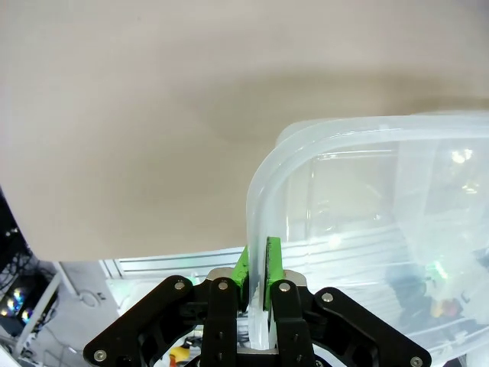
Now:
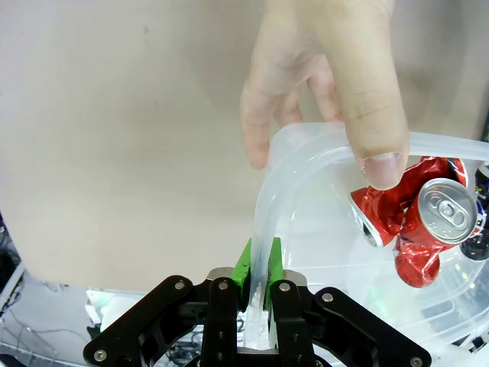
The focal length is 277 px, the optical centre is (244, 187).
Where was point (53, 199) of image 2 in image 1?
[47, 153]
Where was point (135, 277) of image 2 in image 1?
[142, 238]
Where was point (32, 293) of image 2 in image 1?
[69, 309]
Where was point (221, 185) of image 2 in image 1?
[221, 96]
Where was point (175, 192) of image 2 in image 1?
[170, 114]
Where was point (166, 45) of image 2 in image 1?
out of view
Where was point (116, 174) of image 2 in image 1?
[105, 106]
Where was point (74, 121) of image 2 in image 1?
[61, 59]
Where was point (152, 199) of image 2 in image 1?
[146, 127]
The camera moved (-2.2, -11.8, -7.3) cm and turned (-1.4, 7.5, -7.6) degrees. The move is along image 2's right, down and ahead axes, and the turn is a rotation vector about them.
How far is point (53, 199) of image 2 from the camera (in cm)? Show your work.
In image 1: (47, 153)
Lens distortion: too large to triangulate
Depth by eye: about 36.4 cm
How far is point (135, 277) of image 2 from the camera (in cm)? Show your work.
In image 1: (142, 238)
Lens distortion: too large to triangulate
Depth by eye: about 45.2 cm
